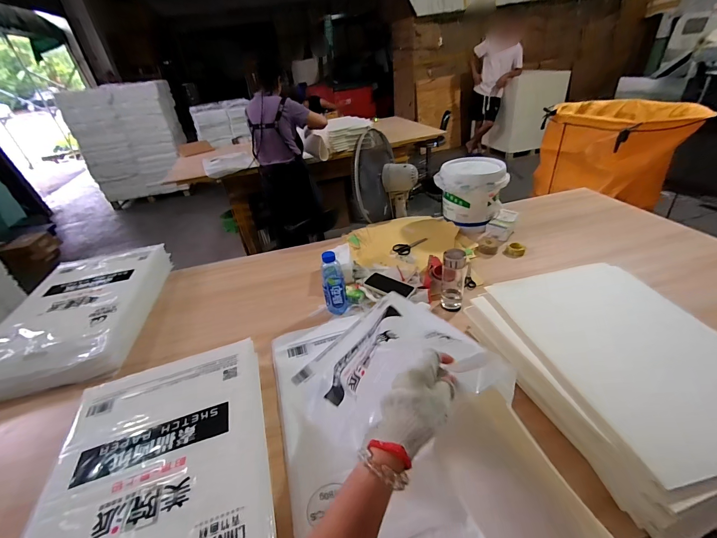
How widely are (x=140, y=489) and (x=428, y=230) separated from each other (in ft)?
3.769

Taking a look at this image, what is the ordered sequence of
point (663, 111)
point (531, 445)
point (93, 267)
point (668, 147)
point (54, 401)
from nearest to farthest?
point (531, 445)
point (54, 401)
point (93, 267)
point (668, 147)
point (663, 111)

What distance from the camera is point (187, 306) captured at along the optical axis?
1.070m

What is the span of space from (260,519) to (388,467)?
0.323 meters

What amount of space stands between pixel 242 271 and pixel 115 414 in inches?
24.38

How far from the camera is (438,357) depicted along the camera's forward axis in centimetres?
40.1

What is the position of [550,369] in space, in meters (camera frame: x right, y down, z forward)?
(0.383, 0.201, 0.650)

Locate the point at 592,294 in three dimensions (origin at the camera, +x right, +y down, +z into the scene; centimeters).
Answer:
(63.5, 6.9, 88.1)

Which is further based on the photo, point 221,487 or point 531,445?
point 221,487

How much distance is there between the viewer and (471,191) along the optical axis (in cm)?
121.0

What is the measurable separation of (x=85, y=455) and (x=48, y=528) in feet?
0.394

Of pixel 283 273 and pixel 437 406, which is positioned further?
pixel 283 273

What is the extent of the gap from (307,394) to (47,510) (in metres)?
0.475

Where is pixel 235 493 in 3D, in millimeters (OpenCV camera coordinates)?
(-204, 371, 537)

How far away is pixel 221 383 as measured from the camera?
28.64 inches

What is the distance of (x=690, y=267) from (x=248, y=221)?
250.4cm

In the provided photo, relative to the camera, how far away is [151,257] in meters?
1.212

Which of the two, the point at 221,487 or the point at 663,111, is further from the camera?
the point at 663,111

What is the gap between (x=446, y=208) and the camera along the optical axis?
134.4 centimetres

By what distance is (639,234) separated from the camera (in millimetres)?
1248

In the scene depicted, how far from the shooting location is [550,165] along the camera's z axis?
2056 millimetres

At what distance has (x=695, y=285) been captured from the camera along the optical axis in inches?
45.20

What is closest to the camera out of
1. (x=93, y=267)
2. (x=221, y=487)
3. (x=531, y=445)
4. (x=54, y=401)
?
(x=531, y=445)
